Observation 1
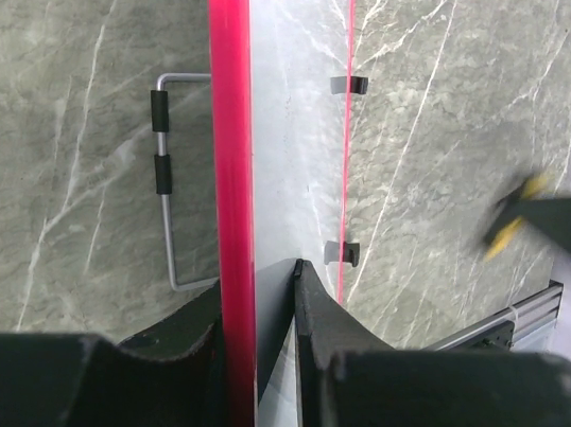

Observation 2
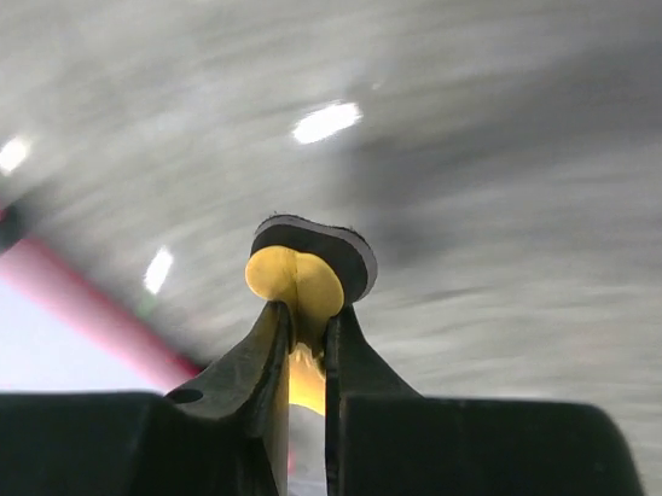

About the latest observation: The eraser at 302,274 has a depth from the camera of 11.7 centimeters.
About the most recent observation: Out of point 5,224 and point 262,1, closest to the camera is point 262,1.
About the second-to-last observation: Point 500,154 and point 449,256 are 15.0 centimeters apart.
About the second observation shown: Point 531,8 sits 11.2 centimeters from the camera.
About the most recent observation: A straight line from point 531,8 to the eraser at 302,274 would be 8.4 centimeters long.
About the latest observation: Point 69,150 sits 22.2 centimeters from the camera.
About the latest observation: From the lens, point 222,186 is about 20.0 centimeters away.
